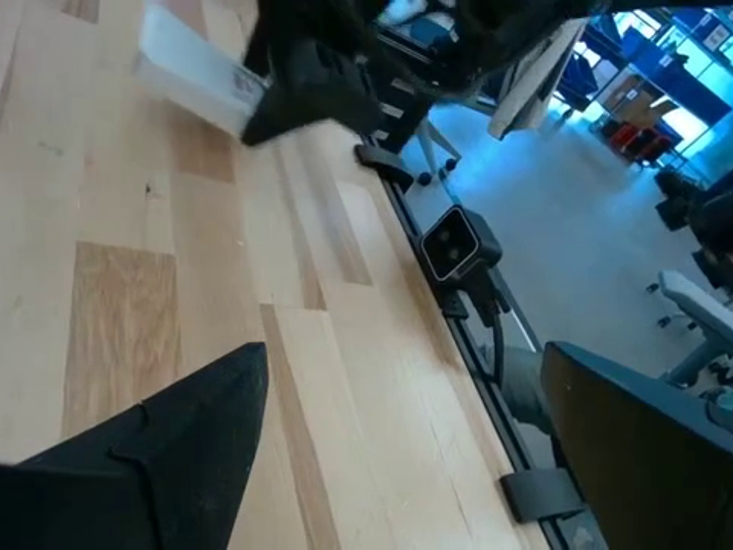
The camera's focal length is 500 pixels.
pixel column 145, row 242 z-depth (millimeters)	260
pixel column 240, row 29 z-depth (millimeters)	502
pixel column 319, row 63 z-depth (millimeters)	254
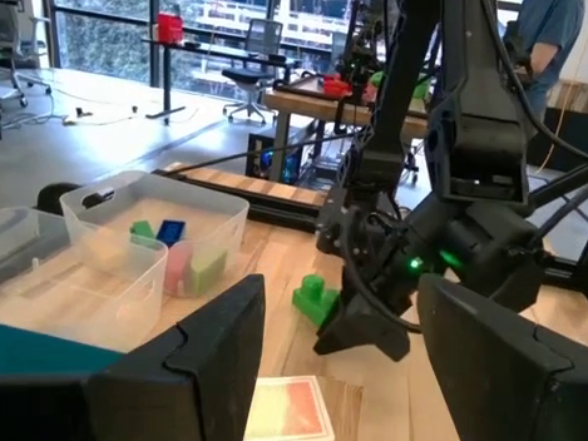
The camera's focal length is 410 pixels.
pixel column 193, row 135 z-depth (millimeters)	3997
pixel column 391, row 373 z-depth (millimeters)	404
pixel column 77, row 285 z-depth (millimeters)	467
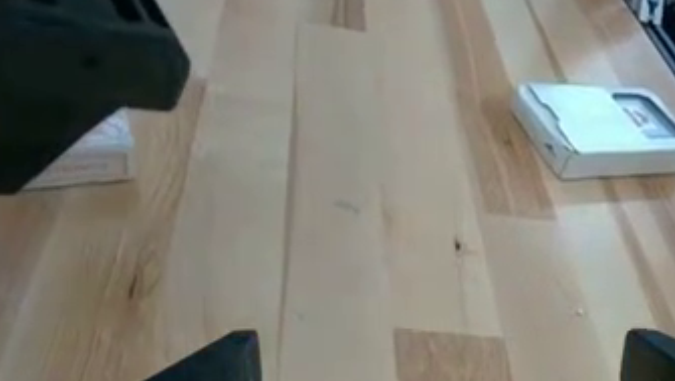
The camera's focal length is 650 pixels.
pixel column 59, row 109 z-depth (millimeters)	185
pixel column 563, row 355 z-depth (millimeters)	253
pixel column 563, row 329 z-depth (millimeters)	263
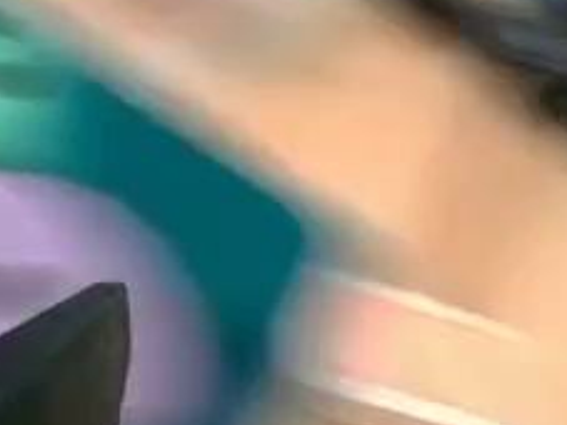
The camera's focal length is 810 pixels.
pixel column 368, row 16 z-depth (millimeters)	564
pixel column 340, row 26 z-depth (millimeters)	533
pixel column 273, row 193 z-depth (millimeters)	317
